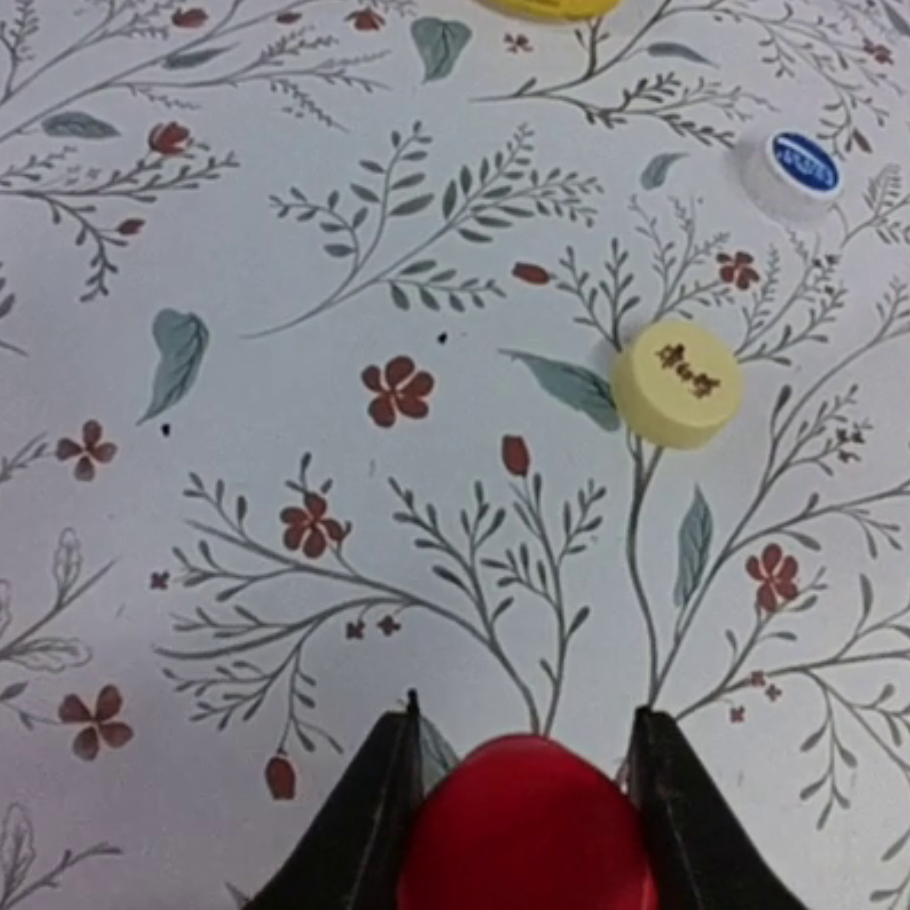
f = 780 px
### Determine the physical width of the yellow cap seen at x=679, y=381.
About 0.028m.

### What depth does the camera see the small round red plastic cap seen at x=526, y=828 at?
About 0.079m.

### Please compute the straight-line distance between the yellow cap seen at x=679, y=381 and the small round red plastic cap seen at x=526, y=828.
About 0.114m.

